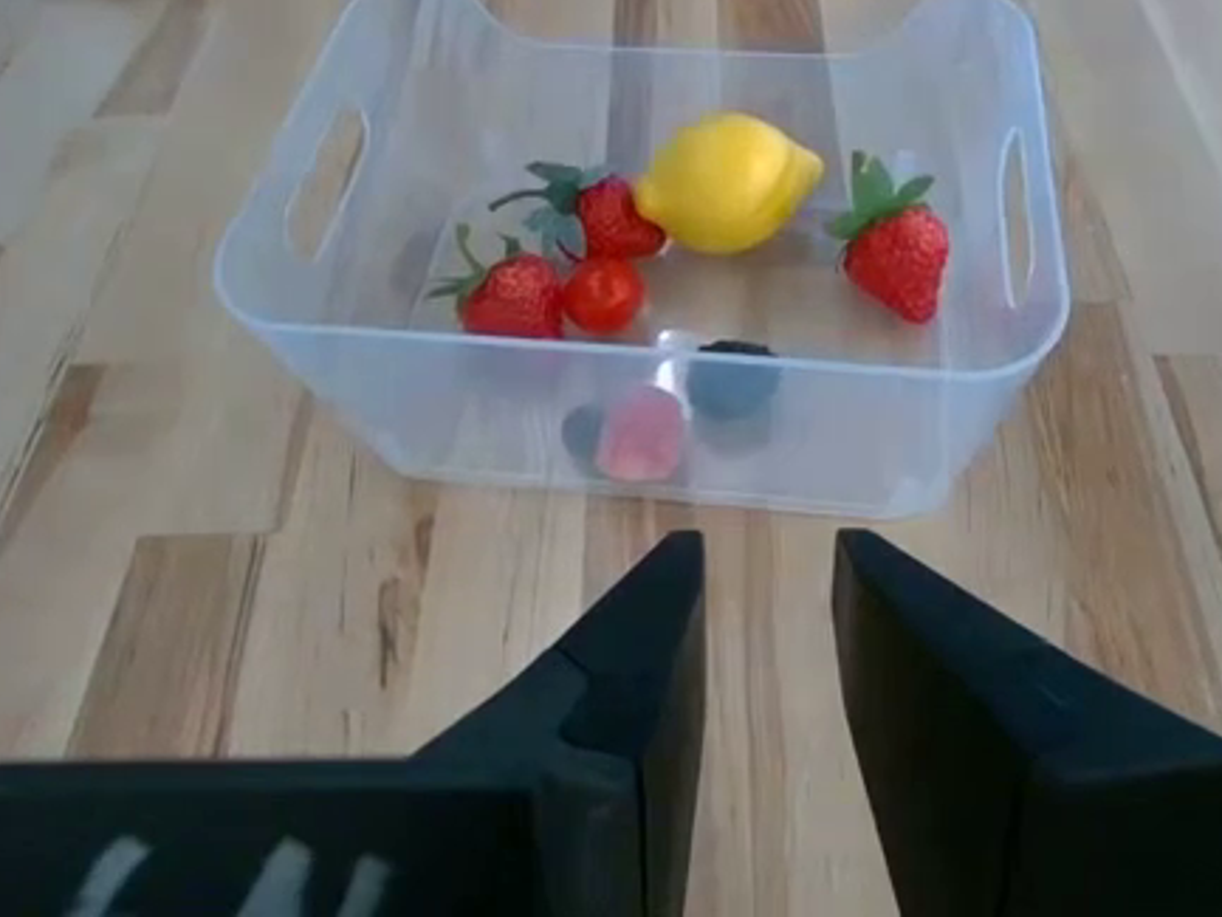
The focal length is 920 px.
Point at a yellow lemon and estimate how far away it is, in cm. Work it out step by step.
Location: (729, 184)
Edges: (683, 247), (766, 122)
Span in pixels = √((766 − 683)² + (247 − 122)²) = 150 px
True span ≈ 4.5 cm
Distance from the camera = focal length × true span ÷ span in pixels = 920 × 4.5 ÷ 150 = 27.6 cm
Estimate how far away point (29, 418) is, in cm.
29.0
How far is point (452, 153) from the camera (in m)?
0.338
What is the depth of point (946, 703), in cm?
7.1
